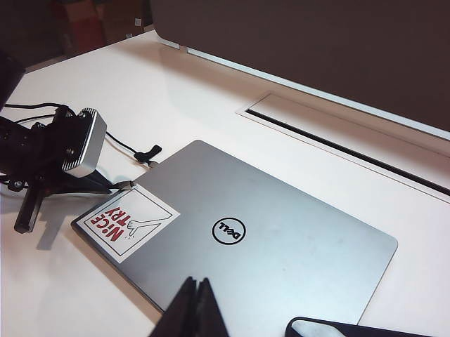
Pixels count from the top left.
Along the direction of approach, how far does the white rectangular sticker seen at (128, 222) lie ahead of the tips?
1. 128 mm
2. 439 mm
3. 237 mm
3

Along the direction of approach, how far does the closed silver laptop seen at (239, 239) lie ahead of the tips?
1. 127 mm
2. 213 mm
2

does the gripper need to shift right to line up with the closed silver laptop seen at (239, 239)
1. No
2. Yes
2

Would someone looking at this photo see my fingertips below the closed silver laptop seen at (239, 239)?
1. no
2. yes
2

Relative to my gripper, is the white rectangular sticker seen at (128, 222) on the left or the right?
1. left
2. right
1

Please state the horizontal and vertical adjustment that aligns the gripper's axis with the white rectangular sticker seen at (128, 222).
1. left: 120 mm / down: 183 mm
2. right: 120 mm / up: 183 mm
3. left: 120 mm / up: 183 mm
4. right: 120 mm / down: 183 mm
1

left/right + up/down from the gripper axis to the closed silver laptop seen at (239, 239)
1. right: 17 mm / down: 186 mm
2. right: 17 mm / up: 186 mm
1

